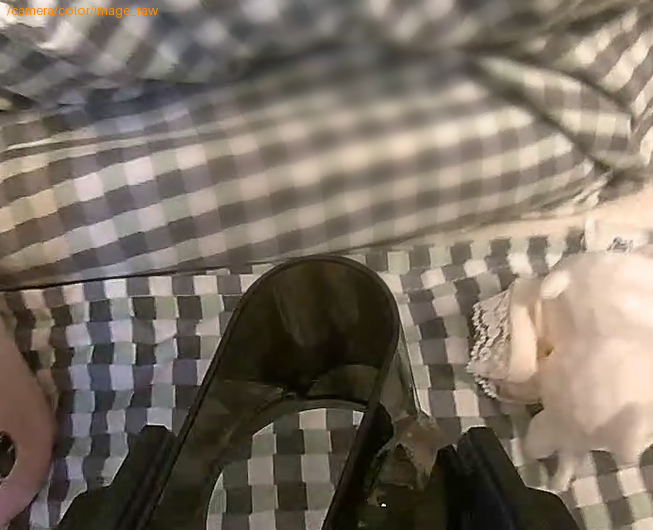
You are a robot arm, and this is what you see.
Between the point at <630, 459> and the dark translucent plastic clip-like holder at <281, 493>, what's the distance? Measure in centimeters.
11.6 cm
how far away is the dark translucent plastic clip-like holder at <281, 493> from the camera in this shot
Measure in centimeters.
18.0 cm
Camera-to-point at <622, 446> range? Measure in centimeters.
15.9 cm
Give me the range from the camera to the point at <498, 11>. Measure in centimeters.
18.7 cm
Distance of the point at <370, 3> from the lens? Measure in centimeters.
17.2 cm
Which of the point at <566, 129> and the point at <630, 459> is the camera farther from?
the point at <566, 129>
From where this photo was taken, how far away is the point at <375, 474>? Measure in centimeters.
9.4 cm
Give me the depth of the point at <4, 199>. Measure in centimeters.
19.8 cm
